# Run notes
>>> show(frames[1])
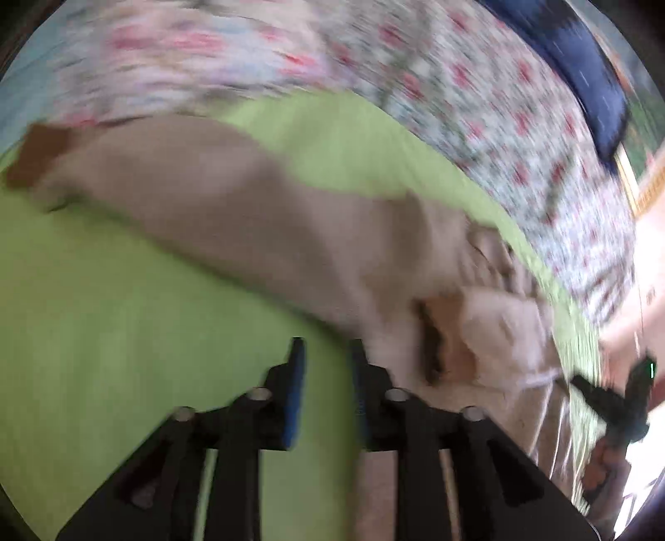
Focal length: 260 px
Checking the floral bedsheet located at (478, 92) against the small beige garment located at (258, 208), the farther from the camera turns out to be the floral bedsheet.
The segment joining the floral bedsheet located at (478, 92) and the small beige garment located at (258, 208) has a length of 452 millimeters.
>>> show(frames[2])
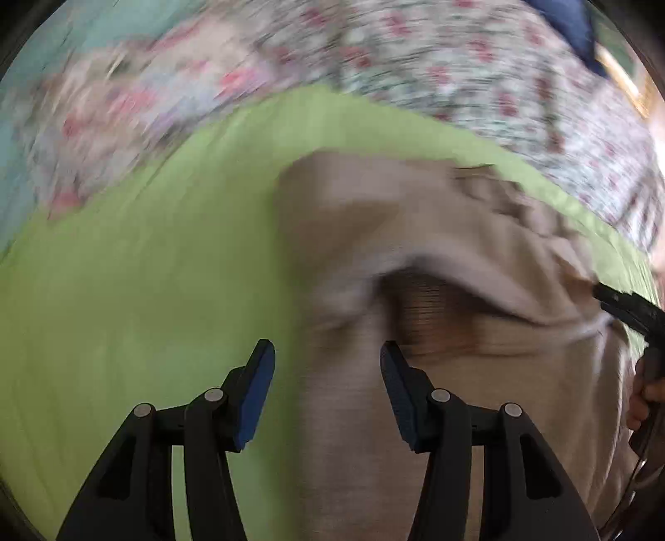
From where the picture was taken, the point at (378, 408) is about 124 millimeters away.
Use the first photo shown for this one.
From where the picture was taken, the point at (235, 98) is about 249 millimeters away.
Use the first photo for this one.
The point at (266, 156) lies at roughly 180 millimeters from the camera.
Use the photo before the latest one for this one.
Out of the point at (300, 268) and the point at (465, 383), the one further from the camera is the point at (465, 383).
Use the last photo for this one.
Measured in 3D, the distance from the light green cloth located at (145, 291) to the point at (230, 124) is 255 millimeters.
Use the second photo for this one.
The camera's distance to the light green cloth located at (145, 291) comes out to 157 millimeters.
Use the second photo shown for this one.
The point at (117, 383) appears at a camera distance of 114 millimeters.
